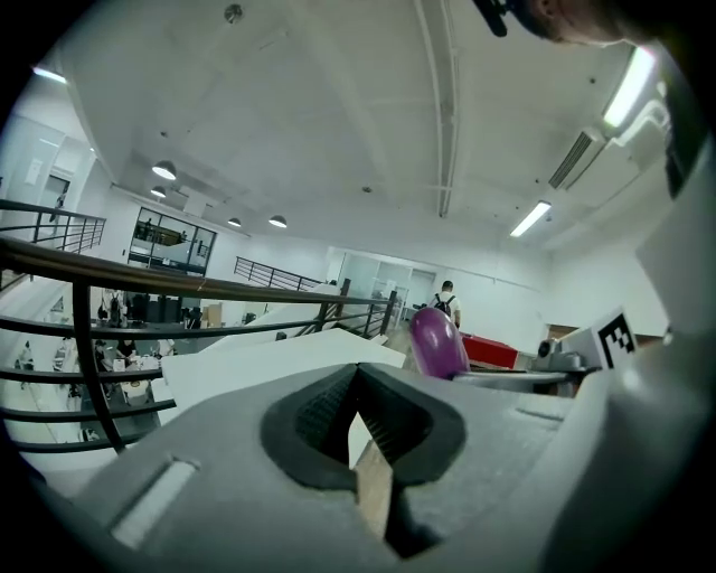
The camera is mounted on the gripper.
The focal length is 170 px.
Prompt: How far into the scene is point (312,265), counting from the camera? Answer in m.
Response: 4.95 metres

Prompt: What is the depth value of point (405,210)? Answer in m.
Response: 4.08 metres

Prompt: Camera distance of point (391,129)? Answer in m.
Response: 2.02 metres

